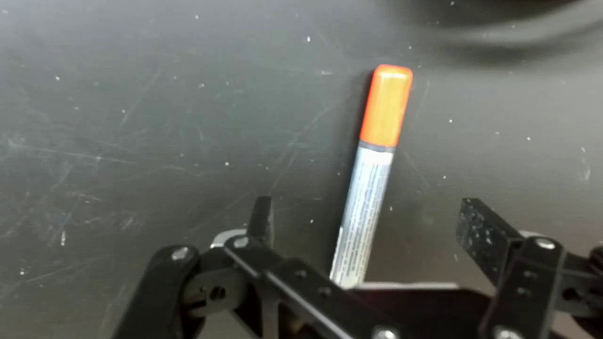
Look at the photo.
**Question:** i need the depth for the spot at x=70, y=210
Report lengths in cm.
**Answer:** 17.1

**Question:** how far is it the spot at x=333, y=245 to the spot at x=463, y=126
Report lengths in cm.
**Answer:** 9.6

**Question:** How much distance separates the camera from the spot at x=409, y=92 (cm)?
**Answer:** 17.5

**Question:** distance from camera to the spot at x=81, y=161 (cm)?
**Answer:** 16.4

**Question:** hey which is further back, the spot at x=153, y=143 or the spot at x=333, y=245
**Answer:** spot at x=333, y=245

**Question:** 10 centimeters — is the spot at x=514, y=196 closer than that to the camera?
**Answer:** No.

**Question:** The spot at x=153, y=143 is how far from the spot at x=70, y=210 (cm)?
**Answer:** 5.4

